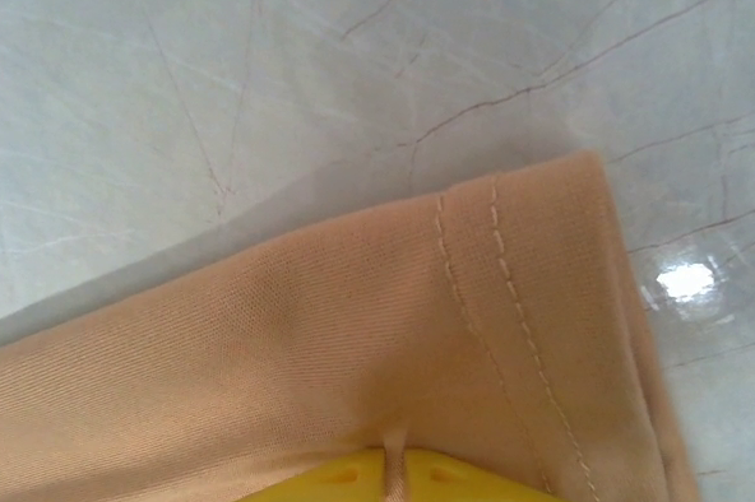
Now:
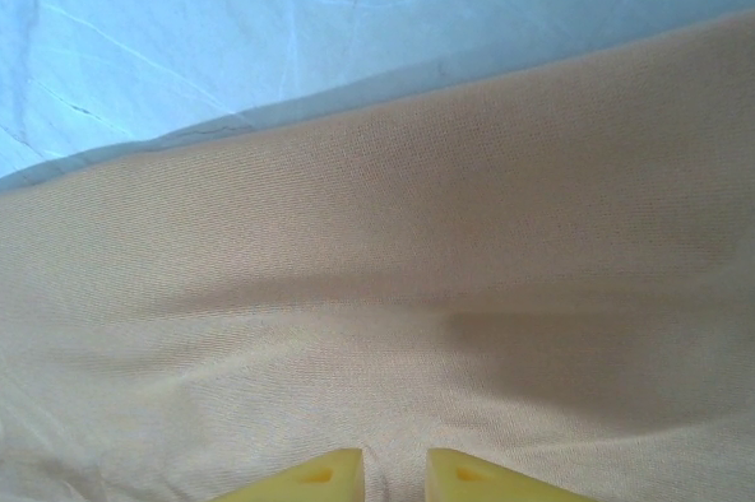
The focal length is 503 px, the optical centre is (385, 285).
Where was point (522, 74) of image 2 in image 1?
[167, 291]
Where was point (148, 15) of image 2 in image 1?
out of view
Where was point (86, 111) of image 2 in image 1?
out of view
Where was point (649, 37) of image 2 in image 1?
[253, 252]
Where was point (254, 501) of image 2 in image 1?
on the gripper
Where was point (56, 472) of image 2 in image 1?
out of view
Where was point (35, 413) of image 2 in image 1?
out of view
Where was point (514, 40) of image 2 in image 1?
[149, 264]
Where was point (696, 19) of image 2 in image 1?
[281, 236]
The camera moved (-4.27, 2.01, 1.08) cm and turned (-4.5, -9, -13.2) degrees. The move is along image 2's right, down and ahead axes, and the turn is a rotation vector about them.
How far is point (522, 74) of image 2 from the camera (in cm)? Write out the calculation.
Match in image 1: (167, 291)
Lens distortion: small
Corrected for the turn = (167, 291) rotated by (4.5, 9, 13.2) degrees = (263, 214)
Parallax in x = 263 - 522 = -259 px
Pixels from centre = 263 - 385 = -122 px
Depth = (focal length × move right - pixels from centre × move ahead) / parallax = (503 × (-4.27) - (-122) × 1.08) / (-259) = (-2147.81 - (-131.76)) / (-259) = -2016.05 / (-259) = 7.8 cm
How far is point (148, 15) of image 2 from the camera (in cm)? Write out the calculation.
Match in image 1: out of view, so can't triangulate
Estimated depth ≈ 9.7 cm
